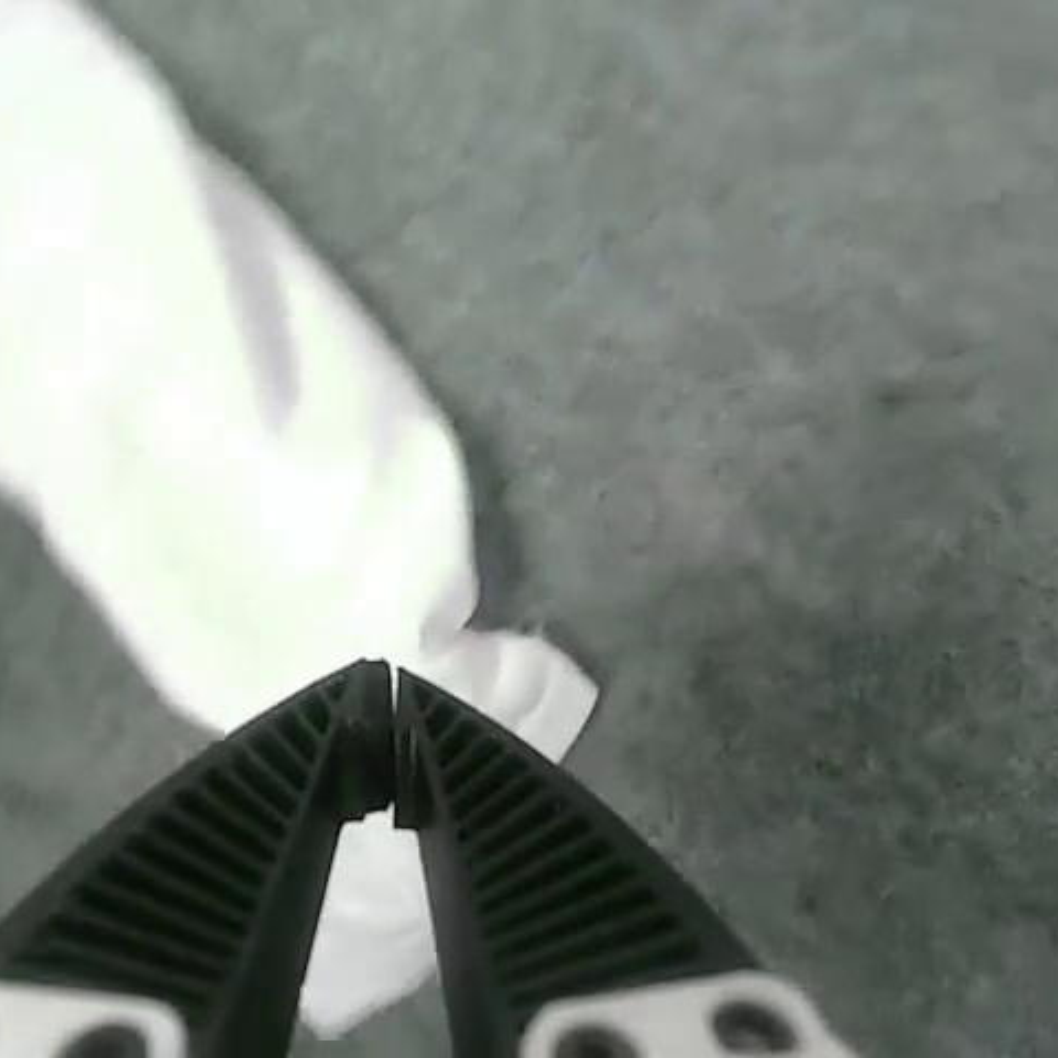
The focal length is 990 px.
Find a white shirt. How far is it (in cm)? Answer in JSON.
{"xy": [175, 422], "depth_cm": 23.5}
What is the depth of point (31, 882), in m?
0.232
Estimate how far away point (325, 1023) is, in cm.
22.7
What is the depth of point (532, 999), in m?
0.079
